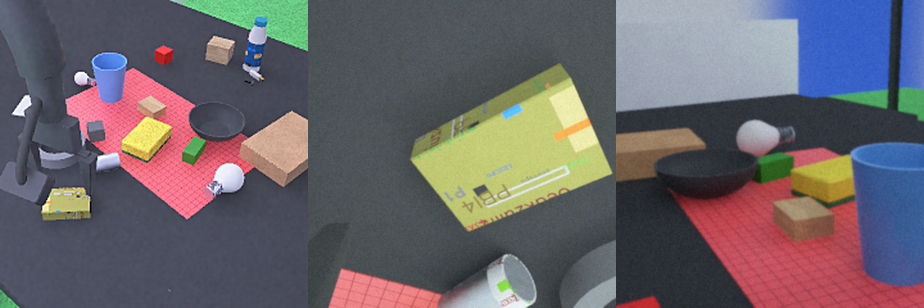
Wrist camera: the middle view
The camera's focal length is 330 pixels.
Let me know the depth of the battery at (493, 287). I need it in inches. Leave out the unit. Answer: 8.0
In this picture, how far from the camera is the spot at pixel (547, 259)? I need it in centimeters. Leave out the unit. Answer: 22.7
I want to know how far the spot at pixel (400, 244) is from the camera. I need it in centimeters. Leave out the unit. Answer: 22.3
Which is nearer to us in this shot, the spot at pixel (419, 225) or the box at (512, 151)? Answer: box at (512, 151)
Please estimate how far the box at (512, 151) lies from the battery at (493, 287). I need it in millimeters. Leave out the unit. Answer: 95
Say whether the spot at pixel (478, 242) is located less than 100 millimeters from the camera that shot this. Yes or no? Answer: no
